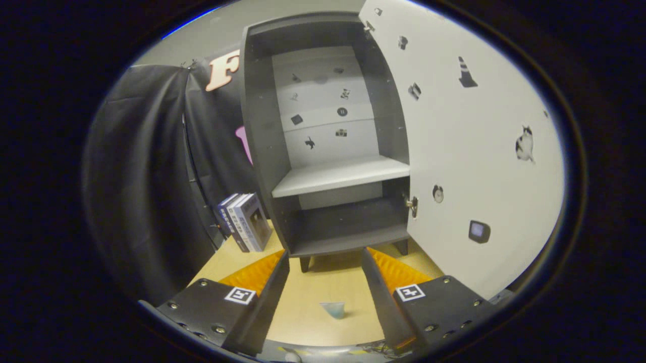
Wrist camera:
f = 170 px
> Can you tell how far the point at column 204, row 222 is from the camera?
That's 32.8 inches.
> The point at column 215, row 242 and the wooden table at column 323, row 282: which one is nearer to the camera?
Looks like the wooden table at column 323, row 282.
> does the camera sit more than 20 inches from the point at column 406, row 172
(Y/N)
N
> What's the z-distance of the point at column 212, row 244 from the camera?
I'd estimate 32.5 inches.
> How far is the point at column 363, row 133 from where the picture was taken?
I'd estimate 23.3 inches.
